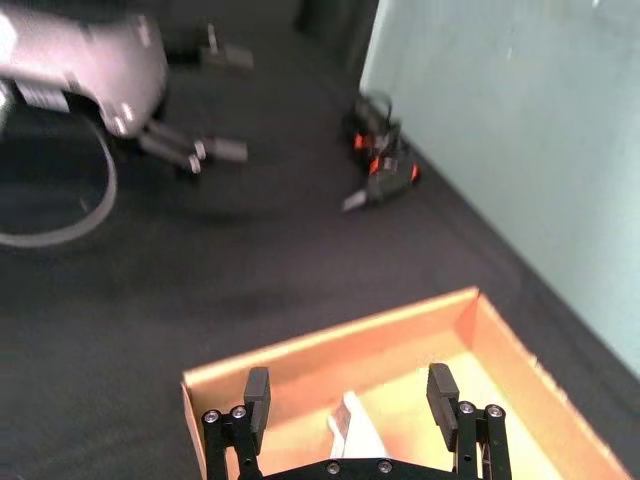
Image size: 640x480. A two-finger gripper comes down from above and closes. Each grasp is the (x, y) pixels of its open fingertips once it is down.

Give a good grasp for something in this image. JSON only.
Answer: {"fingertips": [[343, 141], [416, 155]]}

